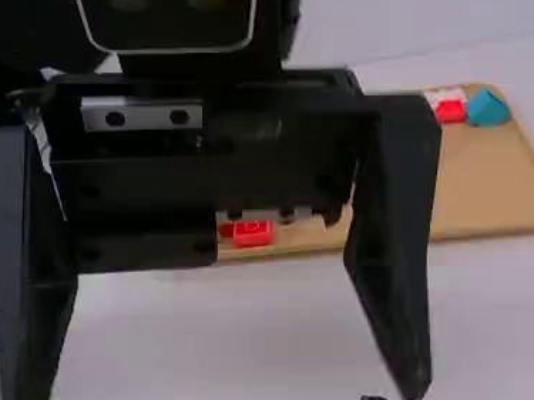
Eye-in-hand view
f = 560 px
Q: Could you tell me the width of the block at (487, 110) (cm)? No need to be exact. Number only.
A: 4
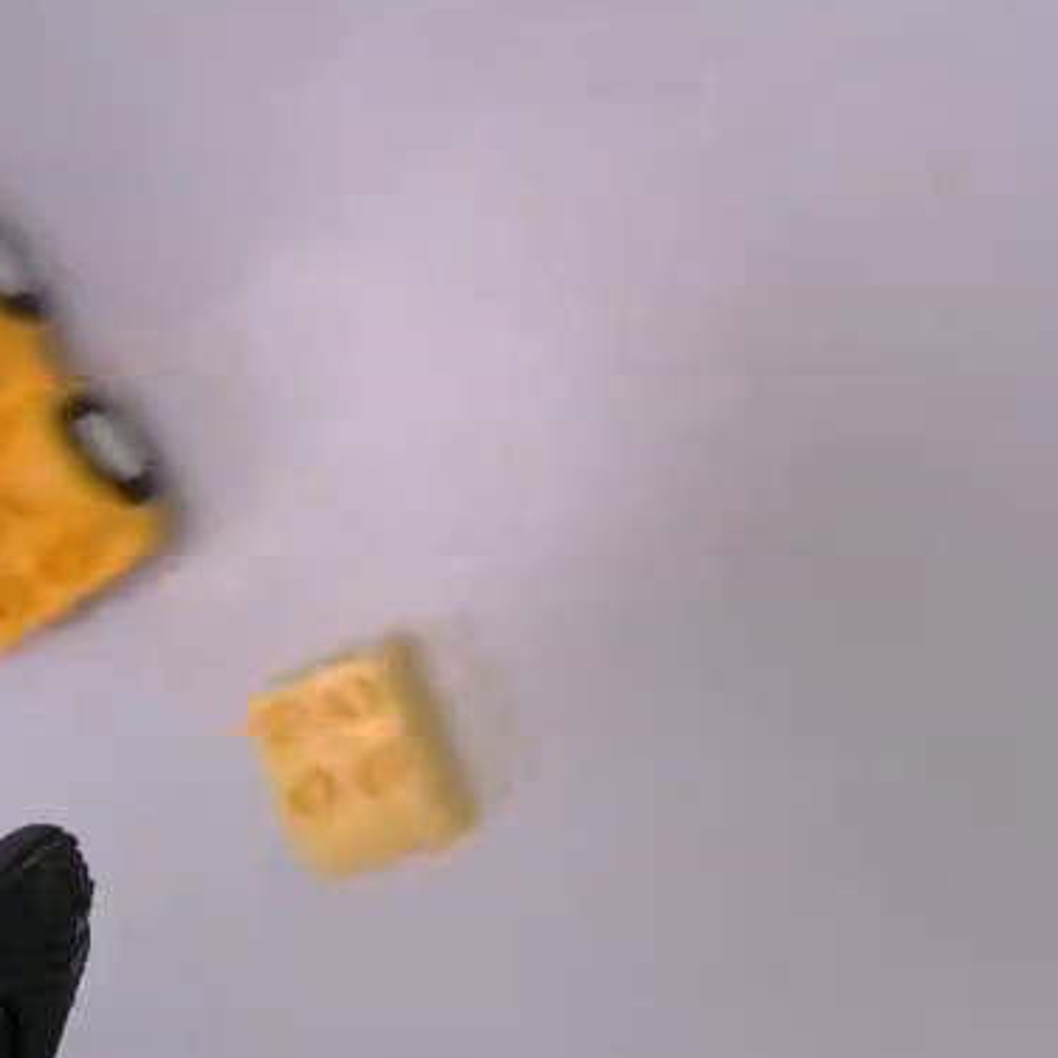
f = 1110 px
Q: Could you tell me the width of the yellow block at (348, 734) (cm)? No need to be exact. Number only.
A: 4
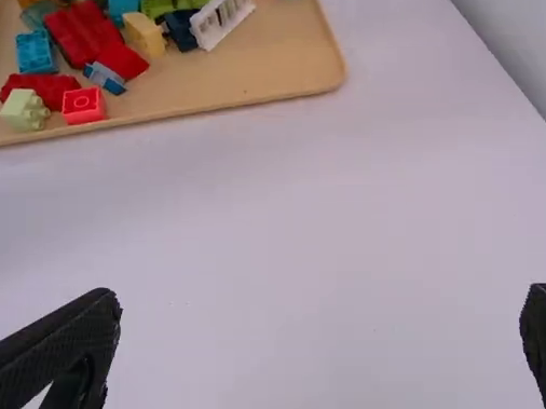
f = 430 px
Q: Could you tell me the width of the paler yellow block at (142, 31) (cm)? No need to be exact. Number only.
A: 3
